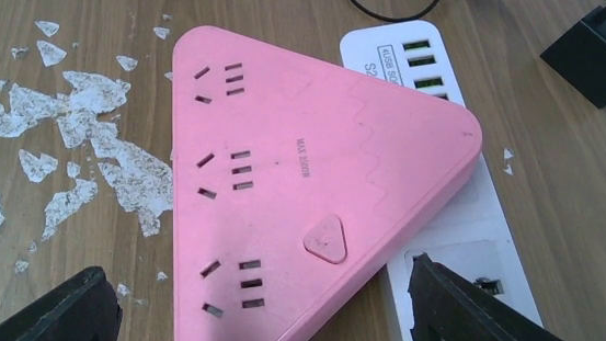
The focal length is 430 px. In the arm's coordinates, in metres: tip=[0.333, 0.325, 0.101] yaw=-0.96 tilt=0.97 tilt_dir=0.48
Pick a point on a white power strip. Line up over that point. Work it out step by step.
White power strip: at (466, 238)
Going straight down, the gripper lands at: (236, 317)
Offset right in the image ≈ 0.087 m
Offset up in the image ≈ 0.029 m
Image right, in the arm's axes = (cos(yaw), sin(yaw)) = (cos(-0.96), sin(-0.96)) = (0.574, -0.819)
Image up, in the arm's axes = (-sin(yaw), cos(yaw)) = (0.819, 0.574)
Move = offset right × image right + offset up × image up = 0.087 × (0.574, -0.819) + 0.029 × (0.819, 0.574) = (0.074, -0.055) m
Goal = tip + move = (0.333, 0.325) + (0.074, -0.055) = (0.407, 0.270) m
Length of the move = √(0.074² + (-0.055)²) = 0.092 m
Lined up to begin with (within 0.02 m)? 0.092 ≥ 0.02, so no
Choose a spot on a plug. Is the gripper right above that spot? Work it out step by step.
Plug: at (581, 55)
Going straight down, the gripper lands at: (236, 317)
Offset right in the image ≈ 0.206 m
Offset up in the image ≈ 0.149 m
Image right, in the arm's axes = (cos(yaw), sin(yaw)) = (cos(-0.96), sin(-0.96)) = (0.574, -0.819)
Image up, in the arm's axes = (-sin(yaw), cos(yaw)) = (0.819, 0.574)
Move = offset right × image right + offset up × image up = 0.206 × (0.574, -0.819) + 0.149 × (0.819, 0.574) = (0.240, -0.083) m
Goal = tip + move = (0.333, 0.325) + (0.240, -0.083) = (0.573, 0.242) m
Length of the move = √(0.240² + (-0.083)²) = 0.254 m
Lined up (within 0.02 m)? 0.254 ≥ 0.02, so no
